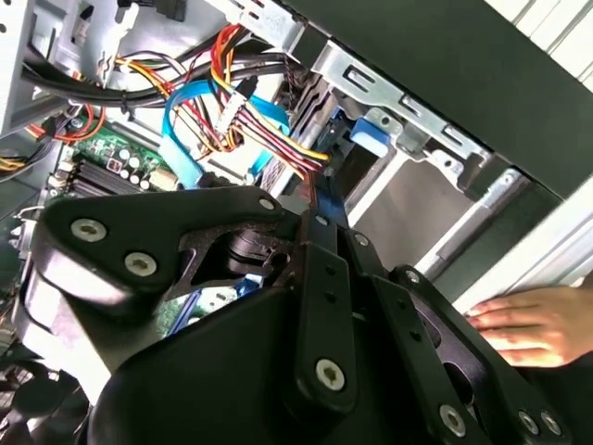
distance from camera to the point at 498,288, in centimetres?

40.5 cm

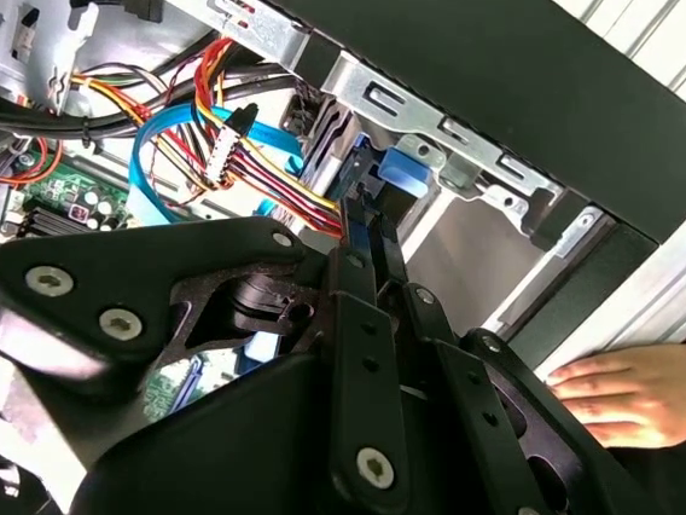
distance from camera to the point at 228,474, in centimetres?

6.2 cm

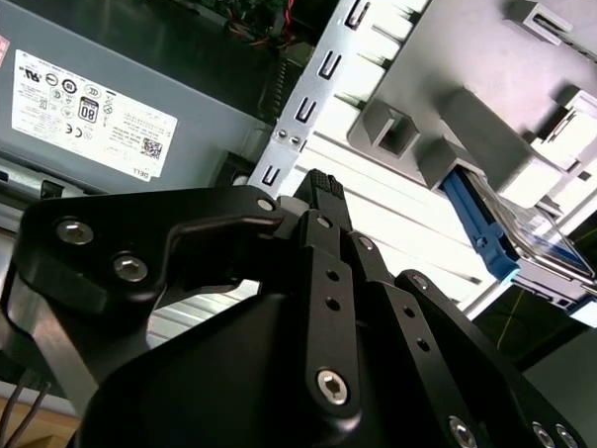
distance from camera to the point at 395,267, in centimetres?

46.0 cm

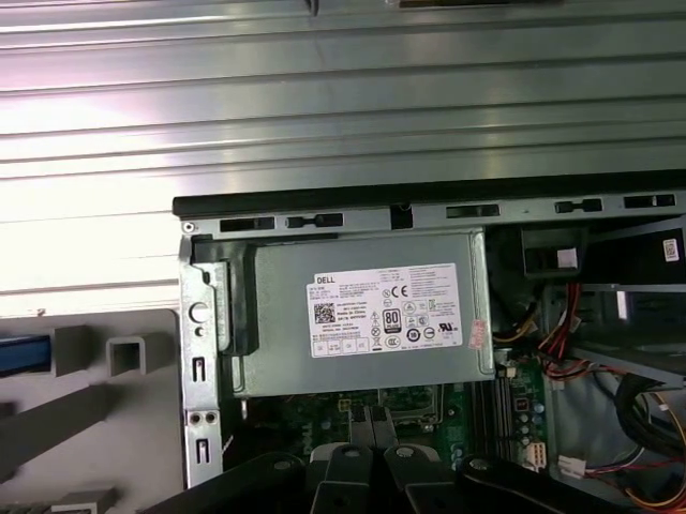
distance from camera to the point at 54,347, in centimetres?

32.4 cm

